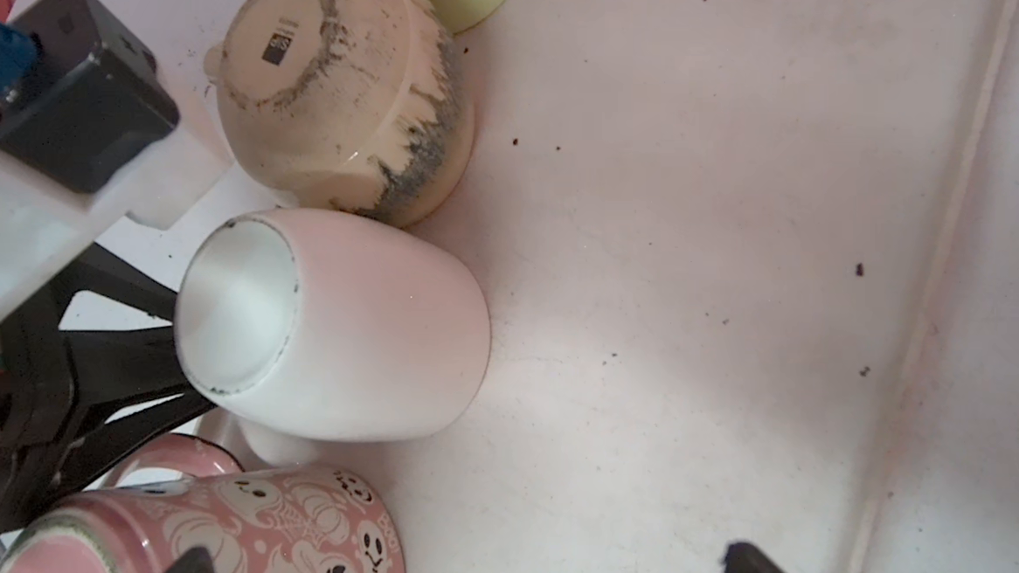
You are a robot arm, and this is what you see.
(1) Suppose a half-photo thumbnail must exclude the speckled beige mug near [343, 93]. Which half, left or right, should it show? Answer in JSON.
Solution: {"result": "right"}
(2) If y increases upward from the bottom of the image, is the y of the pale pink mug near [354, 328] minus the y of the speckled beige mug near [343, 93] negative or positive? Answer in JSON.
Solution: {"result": "negative"}
